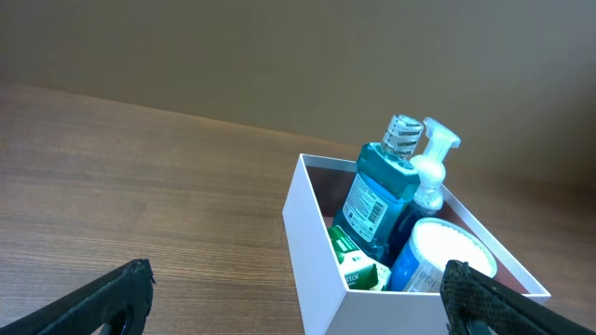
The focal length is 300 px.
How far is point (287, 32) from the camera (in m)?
0.529
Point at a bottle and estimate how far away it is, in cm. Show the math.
Position in the image: (386, 182)
Edge pixels: (356, 174), (413, 196)
Apparent size = sqrt((413 - 356)^2 + (196 - 174)^2) = 61 px
Actual size ≈ 6.5 cm
Distance from the camera = focal length * actual size / apparent size = 300 * 6.5 / 61 = 32.0 cm
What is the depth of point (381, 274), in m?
0.303
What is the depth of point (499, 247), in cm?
29.9
